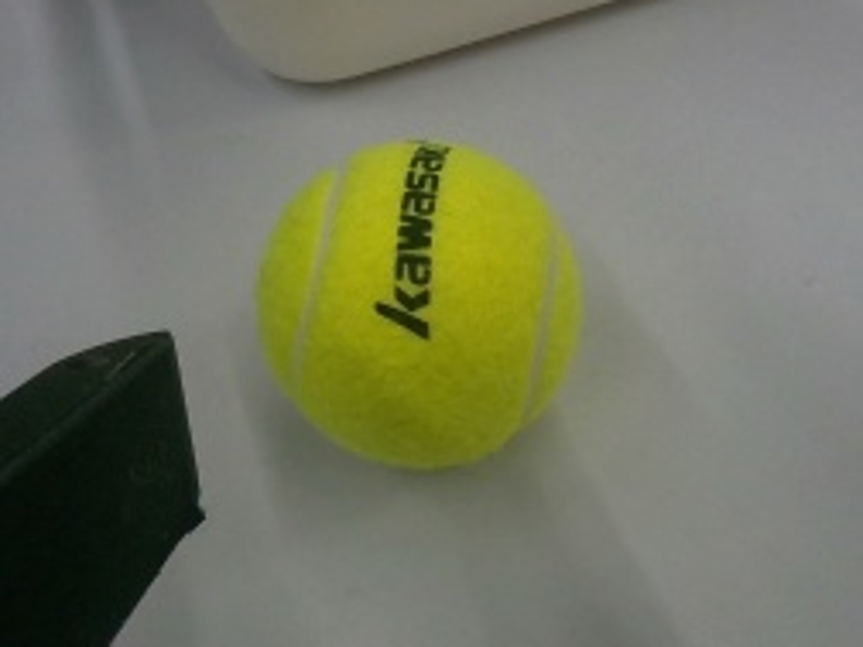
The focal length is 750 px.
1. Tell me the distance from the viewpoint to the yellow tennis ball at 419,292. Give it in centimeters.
13
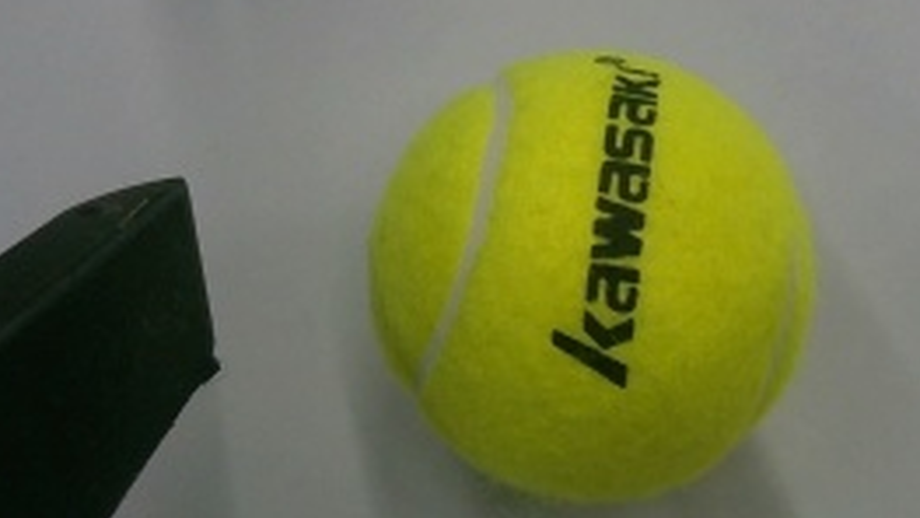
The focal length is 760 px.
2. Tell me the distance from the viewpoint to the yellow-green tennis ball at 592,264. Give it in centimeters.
9
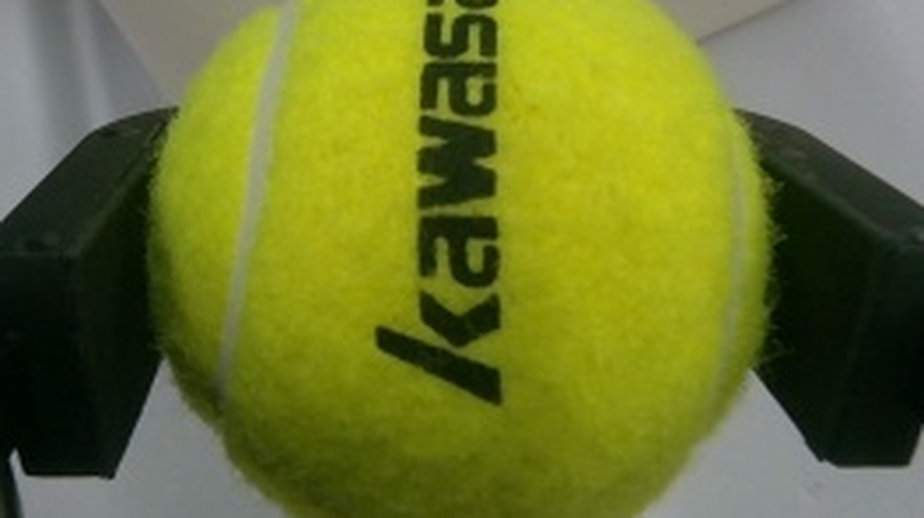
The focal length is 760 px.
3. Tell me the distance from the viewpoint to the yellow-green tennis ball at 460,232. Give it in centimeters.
6
